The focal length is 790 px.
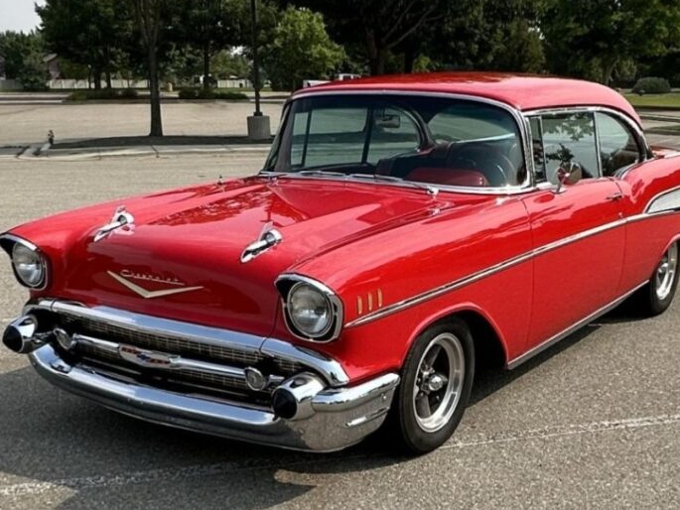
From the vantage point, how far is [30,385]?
4272 millimetres

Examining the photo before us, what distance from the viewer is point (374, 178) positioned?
4201 millimetres

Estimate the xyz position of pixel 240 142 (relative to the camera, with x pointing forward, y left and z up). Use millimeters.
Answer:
(21353, 2666, 3028)

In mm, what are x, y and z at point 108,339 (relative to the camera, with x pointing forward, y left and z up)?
(3350, 972, -357)

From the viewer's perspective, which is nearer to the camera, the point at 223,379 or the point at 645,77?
the point at 223,379

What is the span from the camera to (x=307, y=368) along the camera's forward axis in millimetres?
2944

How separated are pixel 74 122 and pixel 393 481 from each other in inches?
1219

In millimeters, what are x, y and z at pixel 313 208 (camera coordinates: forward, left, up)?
(3720, 125, 216)

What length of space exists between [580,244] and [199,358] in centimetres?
218

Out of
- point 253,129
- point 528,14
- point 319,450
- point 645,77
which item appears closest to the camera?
point 319,450

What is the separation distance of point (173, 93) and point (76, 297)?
6728 centimetres

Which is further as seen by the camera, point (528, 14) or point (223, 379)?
point (528, 14)

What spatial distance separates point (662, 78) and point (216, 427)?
71023mm

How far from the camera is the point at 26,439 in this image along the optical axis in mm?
3627

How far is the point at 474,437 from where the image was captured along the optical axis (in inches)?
144

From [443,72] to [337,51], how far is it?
54425 mm

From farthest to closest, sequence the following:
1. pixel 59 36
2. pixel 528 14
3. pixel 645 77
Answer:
1. pixel 645 77
2. pixel 59 36
3. pixel 528 14

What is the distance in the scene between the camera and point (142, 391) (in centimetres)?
319

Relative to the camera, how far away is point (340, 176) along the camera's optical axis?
430cm

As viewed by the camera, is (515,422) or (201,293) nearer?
(201,293)

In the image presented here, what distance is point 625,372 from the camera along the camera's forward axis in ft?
14.7

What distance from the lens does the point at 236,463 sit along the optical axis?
341 centimetres

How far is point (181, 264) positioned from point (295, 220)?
579 millimetres
